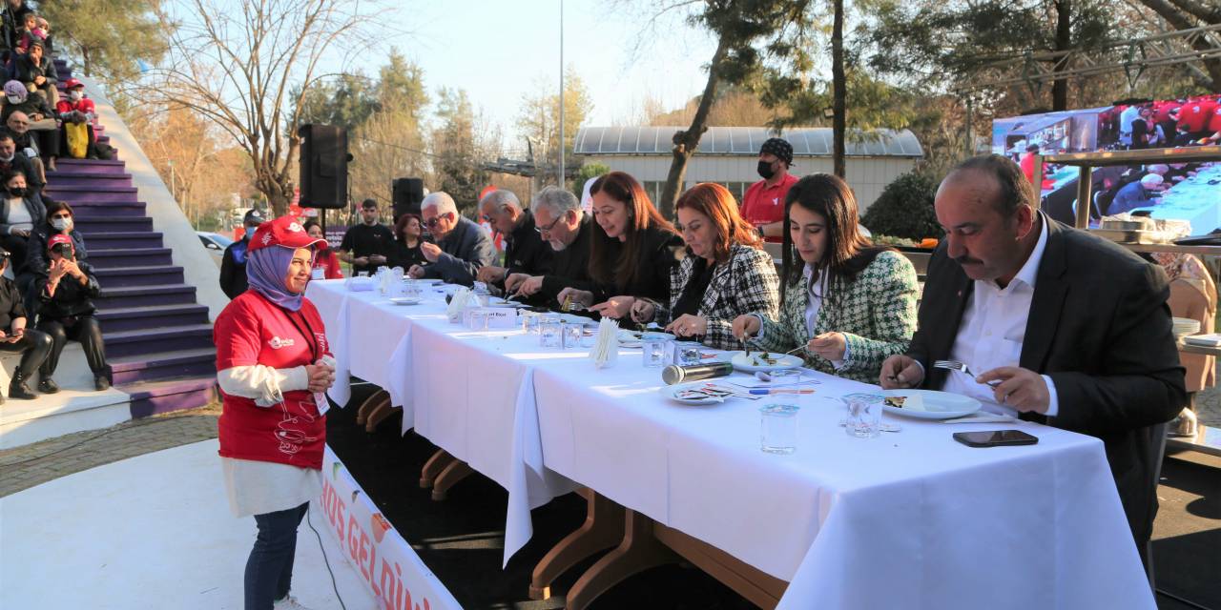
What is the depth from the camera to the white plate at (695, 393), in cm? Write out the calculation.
Opposite edges: (660, 393), (731, 393)
True size parallel to the image plane ≈ 19.8 cm
Apparent size = 731 - 660 = 71 px
Focal length ≈ 780 px
Distance = focal length · true size / apparent size = 780 · 19.8 / 71 = 217.5 cm
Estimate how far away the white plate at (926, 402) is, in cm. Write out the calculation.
Opposite edges: (883, 404), (982, 404)
True size parallel to the image plane ≈ 25.1 cm
Apparent size = 982 - 883 = 99 px
Distance = focal length · true size / apparent size = 780 · 25.1 / 99 = 197.8 cm
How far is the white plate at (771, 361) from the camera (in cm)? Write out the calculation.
Opposite edges: (730, 361), (804, 361)
True size parallel to the image plane ≈ 24.6 cm
Apparent size = 804 - 730 = 74 px
Distance = focal length · true size / apparent size = 780 · 24.6 / 74 = 259.3 cm
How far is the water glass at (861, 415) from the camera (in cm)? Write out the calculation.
Opposite edges: (863, 393), (863, 437)
True size parallel to the image plane ≈ 10.3 cm
Apparent size = 437 - 393 = 44 px
Distance = focal length · true size / apparent size = 780 · 10.3 / 44 = 182.6 cm
